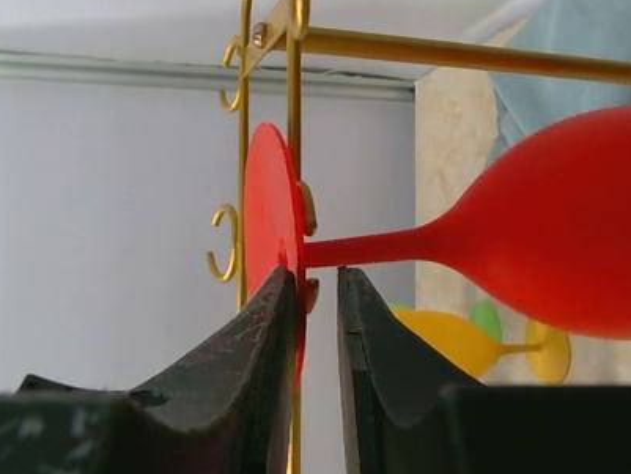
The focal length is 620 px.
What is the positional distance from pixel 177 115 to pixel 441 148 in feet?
1.275

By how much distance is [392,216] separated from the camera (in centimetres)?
99.1

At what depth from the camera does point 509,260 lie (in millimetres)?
162

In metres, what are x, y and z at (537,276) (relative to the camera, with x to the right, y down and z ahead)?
(0.059, 0.010, 0.162)

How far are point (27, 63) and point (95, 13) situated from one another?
211 millimetres

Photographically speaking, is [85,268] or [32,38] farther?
[85,268]

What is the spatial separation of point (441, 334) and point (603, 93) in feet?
0.797

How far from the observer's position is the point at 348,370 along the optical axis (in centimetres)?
9.1

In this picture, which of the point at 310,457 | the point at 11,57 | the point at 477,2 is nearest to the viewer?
the point at 477,2

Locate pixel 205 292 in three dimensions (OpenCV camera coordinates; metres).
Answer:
(-0.162, 0.080, 0.927)

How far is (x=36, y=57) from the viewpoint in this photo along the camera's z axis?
84.4 cm

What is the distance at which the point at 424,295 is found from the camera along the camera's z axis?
2.941ft

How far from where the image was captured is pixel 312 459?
3.183 ft

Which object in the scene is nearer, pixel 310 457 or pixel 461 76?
pixel 461 76

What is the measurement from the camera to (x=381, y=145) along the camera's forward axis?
0.983 meters

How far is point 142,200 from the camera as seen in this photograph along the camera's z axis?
90.2cm

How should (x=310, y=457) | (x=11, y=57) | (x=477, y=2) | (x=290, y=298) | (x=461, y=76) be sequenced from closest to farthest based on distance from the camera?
(x=290, y=298)
(x=477, y=2)
(x=461, y=76)
(x=11, y=57)
(x=310, y=457)

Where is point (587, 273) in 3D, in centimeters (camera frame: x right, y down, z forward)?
(7.1, 0.9, 16.0)

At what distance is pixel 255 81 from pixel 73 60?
0.845ft

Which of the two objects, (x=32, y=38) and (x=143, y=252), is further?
(x=143, y=252)

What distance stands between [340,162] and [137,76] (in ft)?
1.080

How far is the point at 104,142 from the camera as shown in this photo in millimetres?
886

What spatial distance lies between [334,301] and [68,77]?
50.8 centimetres
